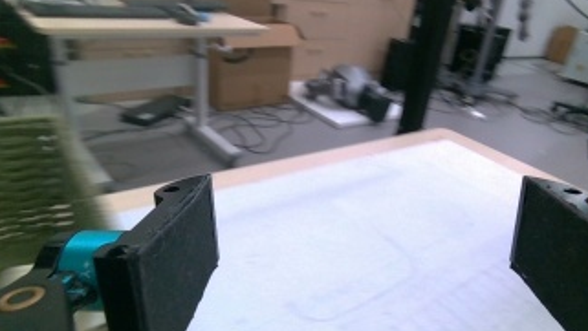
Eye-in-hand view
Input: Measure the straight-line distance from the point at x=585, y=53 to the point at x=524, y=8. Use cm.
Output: roughly 131 cm
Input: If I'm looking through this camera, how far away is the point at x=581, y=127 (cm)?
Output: roughly 294 cm
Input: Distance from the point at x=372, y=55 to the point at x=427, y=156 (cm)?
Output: roughly 296 cm
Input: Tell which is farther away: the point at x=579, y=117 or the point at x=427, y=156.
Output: the point at x=579, y=117
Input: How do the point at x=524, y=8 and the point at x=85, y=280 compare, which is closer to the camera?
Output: the point at x=85, y=280
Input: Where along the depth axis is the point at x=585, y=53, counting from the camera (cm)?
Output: roughly 392 cm
